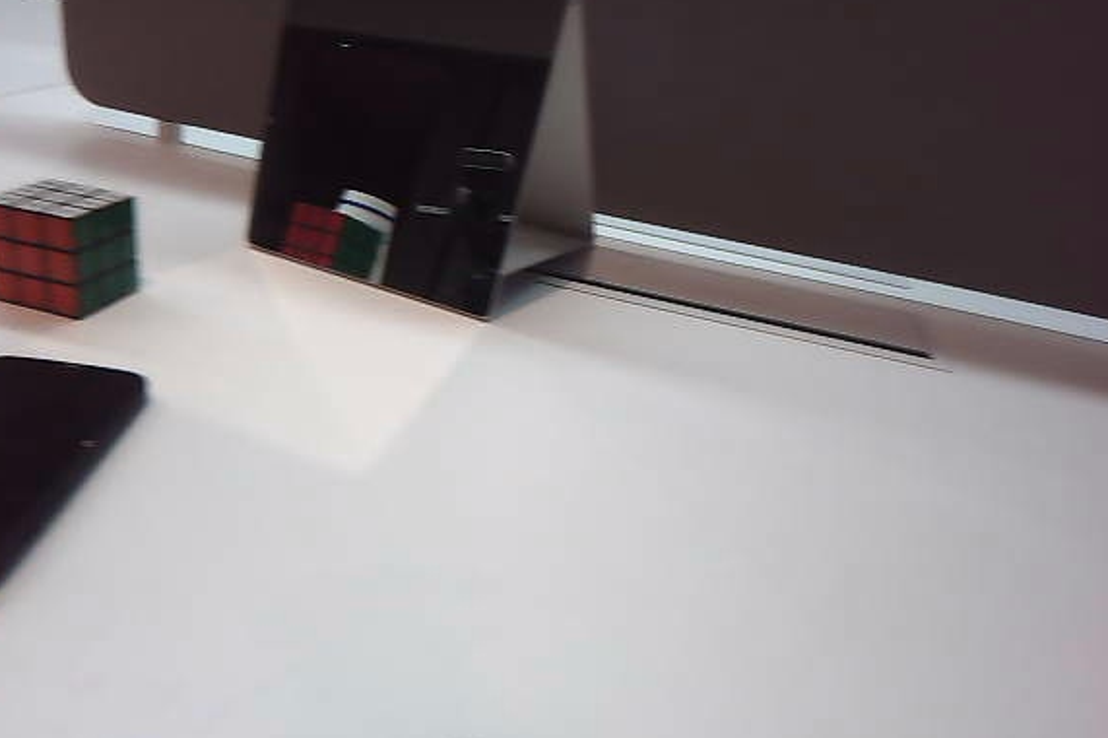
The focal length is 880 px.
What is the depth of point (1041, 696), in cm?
34.4
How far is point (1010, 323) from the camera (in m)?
0.733
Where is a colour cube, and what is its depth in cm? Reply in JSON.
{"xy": [61, 235], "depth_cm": 47.2}
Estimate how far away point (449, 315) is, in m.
0.579
